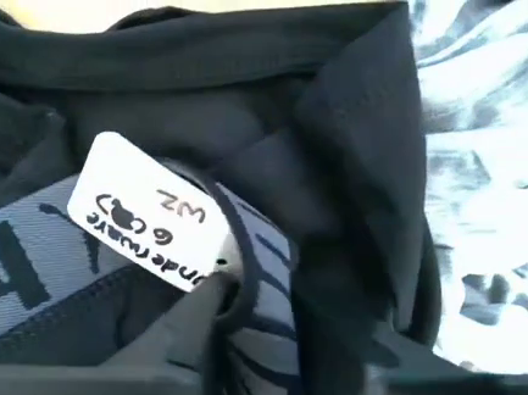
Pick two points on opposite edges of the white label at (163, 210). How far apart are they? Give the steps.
Real size ≈ 2.9 cm
Opposite edges: (131, 260), (185, 179)
Size in pixels = sqrt((185 - 131)^2 + (260 - 179)^2) = 97 px
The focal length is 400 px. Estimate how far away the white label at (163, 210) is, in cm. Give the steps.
Depth = focal length * real size / size in pixels = 400 * 2.9 / 97 = 12.0 cm
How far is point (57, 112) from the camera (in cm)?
12.3
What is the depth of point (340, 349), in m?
0.066
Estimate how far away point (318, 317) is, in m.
0.076
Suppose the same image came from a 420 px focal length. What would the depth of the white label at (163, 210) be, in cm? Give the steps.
Depth = focal length * real size / size in pixels = 420 * 2.9 / 97 = 12.6 cm
